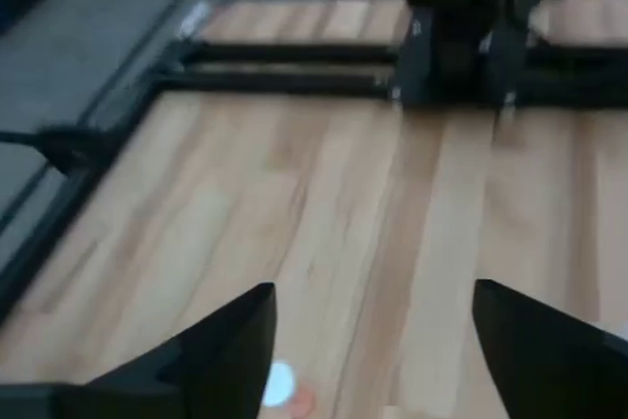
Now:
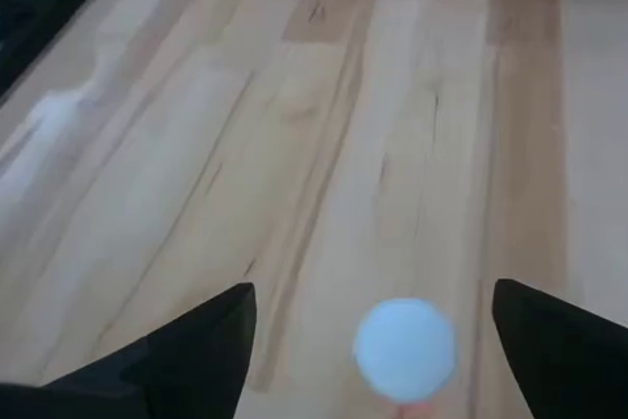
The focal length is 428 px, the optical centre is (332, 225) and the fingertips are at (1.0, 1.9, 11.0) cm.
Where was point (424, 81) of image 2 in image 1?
[344, 205]
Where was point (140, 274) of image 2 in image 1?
[166, 332]
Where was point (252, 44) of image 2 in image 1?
[241, 171]
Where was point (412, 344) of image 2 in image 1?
[275, 381]
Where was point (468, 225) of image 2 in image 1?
[350, 309]
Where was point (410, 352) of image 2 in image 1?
[273, 384]
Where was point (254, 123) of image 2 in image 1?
[237, 232]
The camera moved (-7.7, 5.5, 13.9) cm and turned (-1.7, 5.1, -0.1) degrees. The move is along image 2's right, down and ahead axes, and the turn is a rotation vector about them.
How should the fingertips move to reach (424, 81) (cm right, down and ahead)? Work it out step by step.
In image 1: (344, 205)
Lens distortion: small
Corrected for the turn = (344, 205) rotated by (1.7, -5.1, 0.1) degrees = (306, 192)
Parallax in x = 306 - 424 = -118 px
Pixels from centre = 306 - 332 = -26 px
Depth = (focal length × move right - pixels from centre × move ahead) / parallax = (428 × (-7.7) - (-26) × 13.9) / (-118) = (-3295.6 - (-361.4)) / (-118) = -2934.2 / (-118) = 24.9 cm
Right of the camera = (x - centre x) × depth / focal length = (424 - 332) × 24.9 / 428 = 5.4 cm
Down from the camera = (y - centre y) × depth / focal length = (81 - 225) × 24.9 / 428 = -8.4 cm
Offset = (right, down, depth) - fingertips = (5.4, -8.4, 24.9) - (1.0, 1.9, 11.0) = (4.4, -10.3, 13.9) cm
Between the fingers? no
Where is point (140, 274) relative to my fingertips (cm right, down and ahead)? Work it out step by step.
In image 1: (166, 332)
Lens distortion: small
Corrected for the turn = (166, 332) rotated by (1.7, -5.1, 0.1) degrees = (122, 322)
Parallax in y = 322 - 274 = 48 px
Pixels from centre = 322 - 225 = 97 px
Depth = (focal length × move down - pixels from centre × move ahead) / parallax = (428 × 5.5 - 97 × 13.9) / 48 = (2354 - 1348.3) / 48 = 1005.7 / 48 = 21.0 cm
Right of the camera = (x - centre x) × depth / focal length = (140 - 332) × 21.0 / 428 = -9.4 cm
Down from the camera = (y - centre y) × depth / focal length = (274 - 225) × 21.0 / 428 = 2.4 cm
Offset = (right, down, depth) - fingertips = (-9.4, 2.4, 21.0) - (1.0, 1.9, 11.0) = (-10.4, 0.5, 10.0) cm
Between the fingers? no
